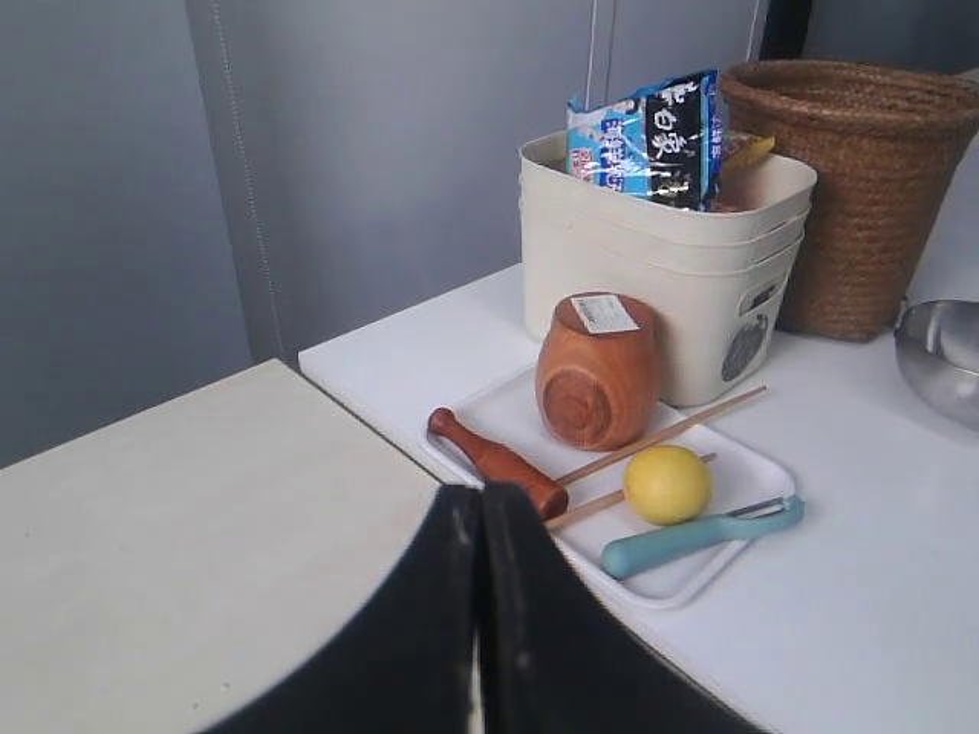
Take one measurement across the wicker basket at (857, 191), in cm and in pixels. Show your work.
Actual size ≈ 29.5 cm
Edges: (849, 63), (849, 341)
Apparent size = 341 - 63 = 278 px
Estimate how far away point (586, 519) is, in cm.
55.7
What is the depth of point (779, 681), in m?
0.45
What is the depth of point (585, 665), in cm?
7.0
